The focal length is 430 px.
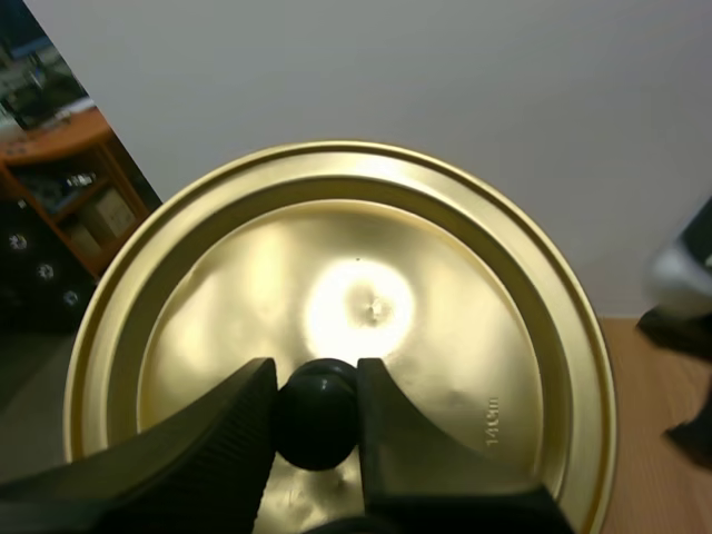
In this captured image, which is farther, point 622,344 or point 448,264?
point 622,344

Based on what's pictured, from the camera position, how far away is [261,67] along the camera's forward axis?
0.357 metres

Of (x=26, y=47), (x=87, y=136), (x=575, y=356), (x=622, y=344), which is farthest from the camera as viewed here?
(x=26, y=47)

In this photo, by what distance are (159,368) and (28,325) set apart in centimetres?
225.6

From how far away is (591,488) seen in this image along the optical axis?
13.2cm

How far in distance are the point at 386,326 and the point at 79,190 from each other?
7.623ft

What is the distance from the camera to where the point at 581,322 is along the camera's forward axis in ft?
0.468

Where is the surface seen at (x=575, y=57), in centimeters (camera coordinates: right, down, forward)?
(15.0, -14.8, 30.3)

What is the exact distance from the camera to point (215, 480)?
0.265 feet

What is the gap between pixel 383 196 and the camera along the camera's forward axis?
0.164m

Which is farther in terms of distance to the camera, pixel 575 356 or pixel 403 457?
pixel 575 356

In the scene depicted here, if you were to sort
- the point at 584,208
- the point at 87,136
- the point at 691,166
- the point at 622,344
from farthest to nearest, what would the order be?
the point at 87,136, the point at 622,344, the point at 584,208, the point at 691,166

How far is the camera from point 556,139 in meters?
0.348

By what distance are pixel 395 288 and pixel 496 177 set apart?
0.264 meters

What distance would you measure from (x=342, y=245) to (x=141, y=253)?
7.4 cm

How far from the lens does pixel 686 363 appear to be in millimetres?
399

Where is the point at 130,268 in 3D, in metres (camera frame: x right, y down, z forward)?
(-0.086, 0.001, 0.159)

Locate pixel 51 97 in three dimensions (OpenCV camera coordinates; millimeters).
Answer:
(-1616, -874, 2217)

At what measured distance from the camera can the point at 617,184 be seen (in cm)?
36.2

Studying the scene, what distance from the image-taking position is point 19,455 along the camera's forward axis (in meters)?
1.416

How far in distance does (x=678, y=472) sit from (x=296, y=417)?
1.204 feet

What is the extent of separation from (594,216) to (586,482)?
312 millimetres

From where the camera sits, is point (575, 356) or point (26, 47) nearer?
point (575, 356)
